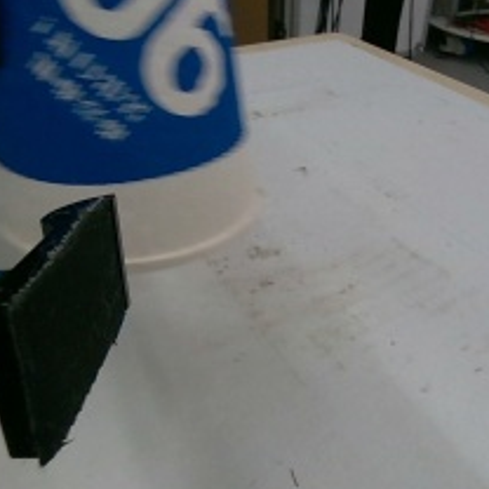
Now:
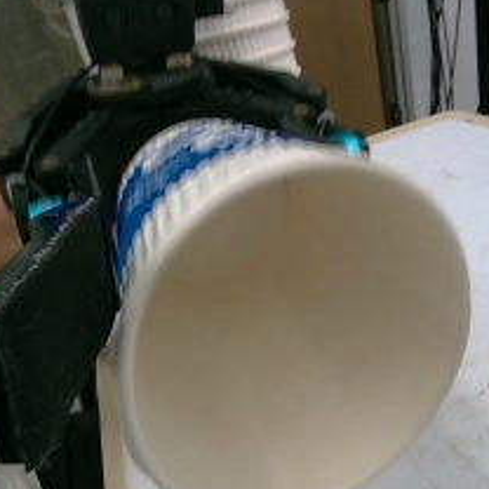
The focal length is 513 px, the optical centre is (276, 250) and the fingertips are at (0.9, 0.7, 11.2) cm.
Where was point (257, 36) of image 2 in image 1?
out of view
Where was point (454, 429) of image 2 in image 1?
[316, 321]
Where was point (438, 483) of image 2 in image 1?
[297, 368]
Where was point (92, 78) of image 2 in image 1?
out of view
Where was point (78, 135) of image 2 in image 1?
out of view
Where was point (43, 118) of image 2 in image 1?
out of view
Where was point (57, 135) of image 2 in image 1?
out of view
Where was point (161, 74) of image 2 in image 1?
out of view
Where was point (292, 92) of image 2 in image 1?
out of view
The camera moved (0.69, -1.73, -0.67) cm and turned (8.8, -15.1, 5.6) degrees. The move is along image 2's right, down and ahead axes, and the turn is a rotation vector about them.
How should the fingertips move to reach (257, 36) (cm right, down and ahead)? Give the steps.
Match in image 1: out of view, so can't triangulate
Estimated depth ≈ 25.9 cm
Right of the camera = (x − centre x) × depth ÷ focal length = (257 − 276) × 25.9 ÷ 513 = -1.0 cm
Down from the camera = (y − centre y) × depth ÷ focal length = (36 − 250) × 25.9 ÷ 513 = -10.8 cm
Offset = (right, down, depth) − fingertips = (-1.0, -10.8, 25.9) − (0.9, 0.7, 11.2) = (-1.9, -11.5, 14.7) cm
Between the fingers? no
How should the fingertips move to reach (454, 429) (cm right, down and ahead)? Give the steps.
Match in image 1: (316, 321)
Lens distortion: small
Corrected for the turn = (316, 321) rotated by (-8.8, 15.1, -5.6) degrees = (474, 399)
Parallax in y = 399 − 429 = -30 px
Pixels from centre = 399 − 250 = 149 px
Depth = (focal length × move down − pixels from centre × move ahead) ÷ parallax = (513 × (-1.73) − 149 × (-0.67)) ÷ (-30) = (-887.49 − (-99.83)) ÷ (-30) = -787.66 ÷ (-30) = 26.3 cm
Right of the camera = (x − centre x) × depth ÷ focal length = (454 − 276) × 26.3 ÷ 513 = 9.1 cm
Down from the camera = (y − centre y) × depth ÷ focal length = (429 − 250) × 26.3 ÷ 513 = 9.2 cm
Offset = (right, down, depth) − fingertips = (9.1, 9.2, 26.3) − (0.9, 0.7, 11.2) = (8.2, 8.5, 15.1) cm
Between the fingers? no
